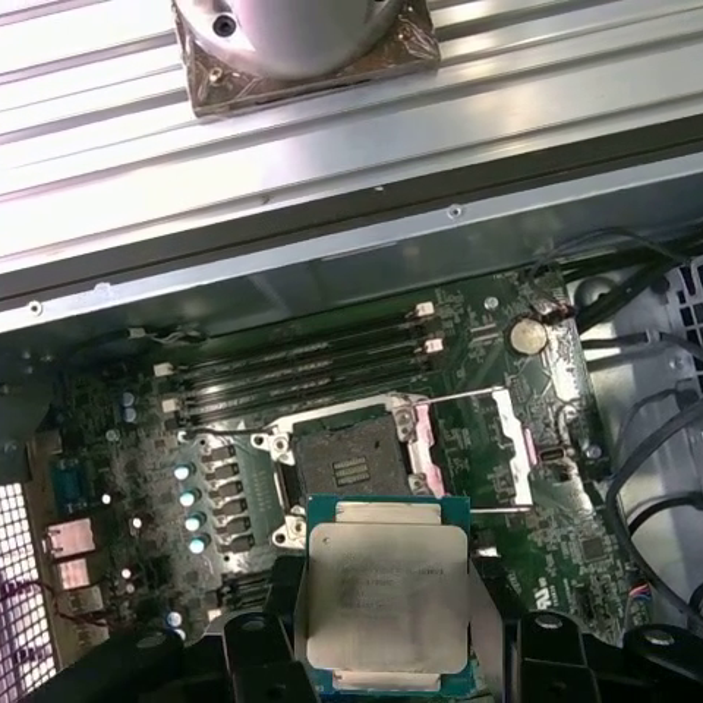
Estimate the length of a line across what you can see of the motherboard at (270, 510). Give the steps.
True size ≈ 28.3 cm
Endpoints: (87, 545), (606, 448)
Apparent size = √((606 − 87)² + (545 − 448)²) = 528 px
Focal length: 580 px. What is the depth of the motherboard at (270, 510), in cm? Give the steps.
Distance from the camera = focal length × true size / apparent size = 580 × 28.3 / 528 = 31.1 cm
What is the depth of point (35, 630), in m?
0.28
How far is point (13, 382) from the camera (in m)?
0.26
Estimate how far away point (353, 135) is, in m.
0.37
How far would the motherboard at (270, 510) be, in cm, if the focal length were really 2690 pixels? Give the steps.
Distance from the camera = focal length × true size / apparent size = 2690 × 28.3 / 528 = 144.2 cm
